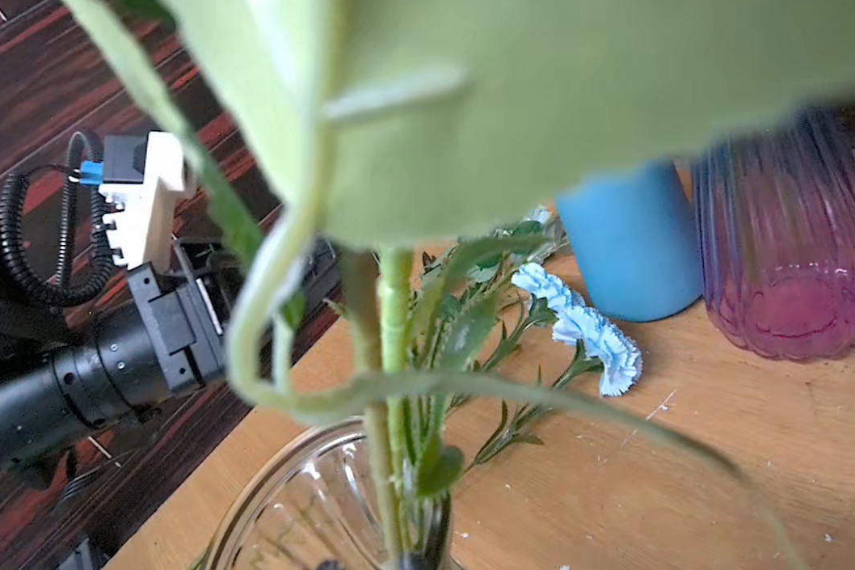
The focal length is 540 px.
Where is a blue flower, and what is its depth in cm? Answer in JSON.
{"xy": [582, 323], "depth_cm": 41.3}
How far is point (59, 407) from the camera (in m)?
0.284
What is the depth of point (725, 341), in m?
0.401
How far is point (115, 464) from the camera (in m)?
0.698
